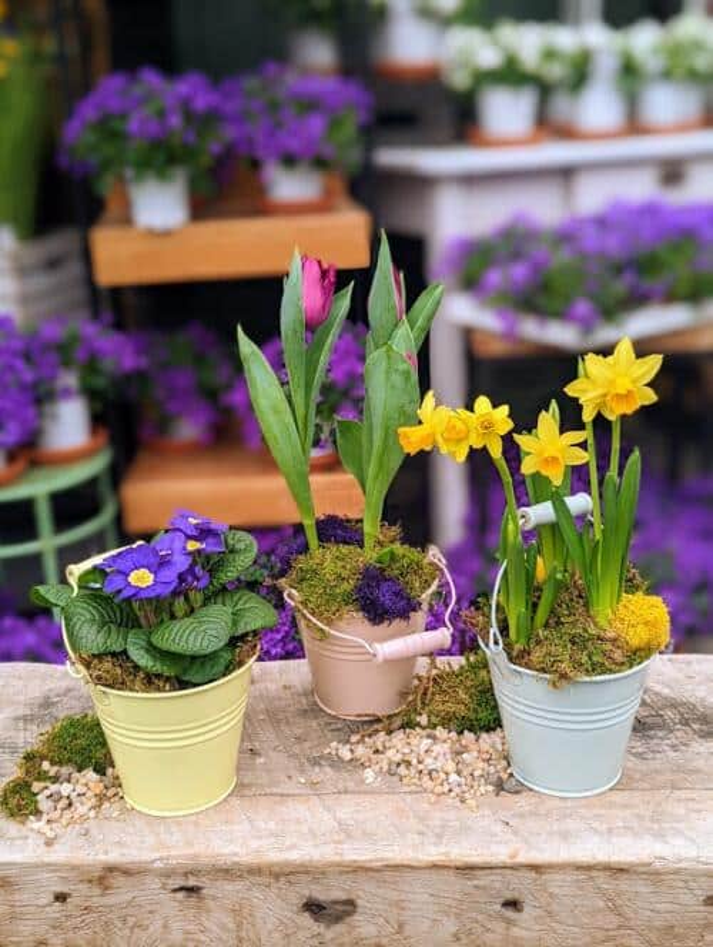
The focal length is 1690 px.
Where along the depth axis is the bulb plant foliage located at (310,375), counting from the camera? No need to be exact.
about 4 ft
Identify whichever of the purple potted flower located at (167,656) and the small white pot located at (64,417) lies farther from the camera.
the small white pot
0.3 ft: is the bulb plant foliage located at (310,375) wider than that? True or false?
true
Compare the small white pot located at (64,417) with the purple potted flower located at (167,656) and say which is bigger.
the purple potted flower
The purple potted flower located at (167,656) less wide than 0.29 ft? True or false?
false
